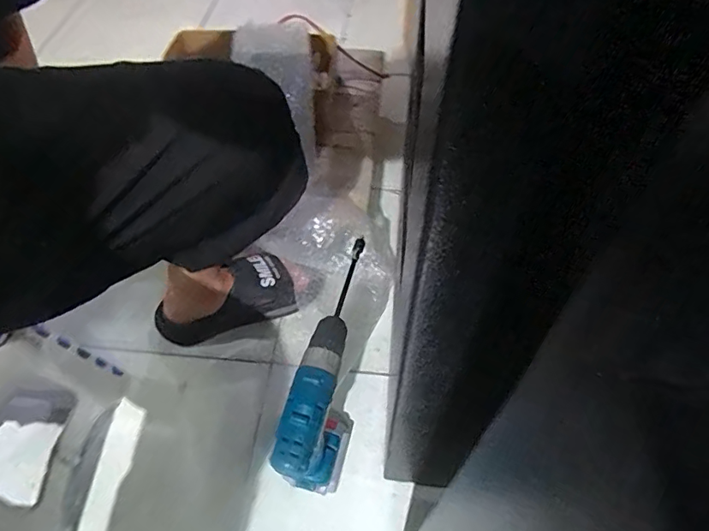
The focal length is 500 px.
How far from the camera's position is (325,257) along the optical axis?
2.615ft

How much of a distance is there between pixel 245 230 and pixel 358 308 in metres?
0.325

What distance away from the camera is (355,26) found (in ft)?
5.201

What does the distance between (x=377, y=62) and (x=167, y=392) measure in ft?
2.591

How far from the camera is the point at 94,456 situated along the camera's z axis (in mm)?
713

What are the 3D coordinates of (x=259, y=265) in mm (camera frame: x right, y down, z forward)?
(-154, -1, 814)

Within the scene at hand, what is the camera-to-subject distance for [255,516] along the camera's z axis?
667 mm

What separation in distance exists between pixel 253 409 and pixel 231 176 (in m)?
0.425

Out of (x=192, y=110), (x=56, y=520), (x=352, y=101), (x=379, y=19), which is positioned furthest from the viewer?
(x=379, y=19)

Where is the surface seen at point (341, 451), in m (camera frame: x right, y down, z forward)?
(-0.018, 0.257, 0.688)

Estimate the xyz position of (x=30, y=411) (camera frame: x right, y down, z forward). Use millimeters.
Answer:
(-478, 215, 736)

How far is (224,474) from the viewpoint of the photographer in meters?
0.703

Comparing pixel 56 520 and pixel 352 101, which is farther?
pixel 352 101

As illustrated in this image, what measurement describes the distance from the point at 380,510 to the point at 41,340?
48.3cm

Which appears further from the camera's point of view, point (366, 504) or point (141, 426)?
point (141, 426)

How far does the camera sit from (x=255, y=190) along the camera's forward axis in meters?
0.480

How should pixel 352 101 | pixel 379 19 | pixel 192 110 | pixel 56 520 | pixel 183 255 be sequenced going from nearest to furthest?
1. pixel 192 110
2. pixel 183 255
3. pixel 56 520
4. pixel 352 101
5. pixel 379 19

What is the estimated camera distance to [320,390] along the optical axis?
21.95 inches

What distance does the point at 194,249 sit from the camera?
1.731ft

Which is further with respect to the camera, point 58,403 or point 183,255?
point 58,403

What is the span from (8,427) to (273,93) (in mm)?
638

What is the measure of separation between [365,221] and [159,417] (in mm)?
441

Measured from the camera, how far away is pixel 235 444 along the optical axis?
72.5 cm
